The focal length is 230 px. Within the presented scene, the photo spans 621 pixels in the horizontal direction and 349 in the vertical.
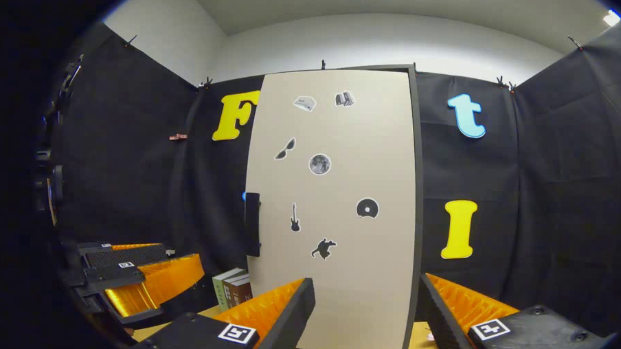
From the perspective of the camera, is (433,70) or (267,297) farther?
(433,70)

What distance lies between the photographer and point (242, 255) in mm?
816

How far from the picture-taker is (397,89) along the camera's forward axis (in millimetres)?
417

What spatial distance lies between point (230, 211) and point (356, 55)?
3.853 ft

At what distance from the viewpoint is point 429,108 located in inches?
32.91

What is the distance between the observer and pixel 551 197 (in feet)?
1.57

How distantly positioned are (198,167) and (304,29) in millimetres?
1300

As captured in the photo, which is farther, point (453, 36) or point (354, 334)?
point (453, 36)

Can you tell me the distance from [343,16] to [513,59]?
4.184 ft

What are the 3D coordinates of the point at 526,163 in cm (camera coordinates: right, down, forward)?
(95.5, -6.6, 63.9)

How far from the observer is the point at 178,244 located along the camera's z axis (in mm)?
869

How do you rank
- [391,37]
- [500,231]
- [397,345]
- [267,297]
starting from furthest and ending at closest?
[391,37] → [500,231] → [397,345] → [267,297]

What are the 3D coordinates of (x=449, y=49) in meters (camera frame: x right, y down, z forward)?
(0.775, -0.881, 0.939)

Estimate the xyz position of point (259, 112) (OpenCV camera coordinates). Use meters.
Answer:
(-0.119, -0.154, 0.468)

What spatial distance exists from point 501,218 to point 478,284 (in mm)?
367

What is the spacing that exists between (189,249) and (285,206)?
2.508 feet

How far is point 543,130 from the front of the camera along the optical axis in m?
0.54

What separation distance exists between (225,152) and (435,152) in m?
0.89

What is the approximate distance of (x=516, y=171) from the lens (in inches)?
27.12

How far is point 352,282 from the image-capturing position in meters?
0.37

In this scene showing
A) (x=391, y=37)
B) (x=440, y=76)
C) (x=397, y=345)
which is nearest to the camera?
(x=397, y=345)

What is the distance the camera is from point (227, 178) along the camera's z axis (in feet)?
2.90

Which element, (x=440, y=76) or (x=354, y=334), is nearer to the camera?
(x=354, y=334)
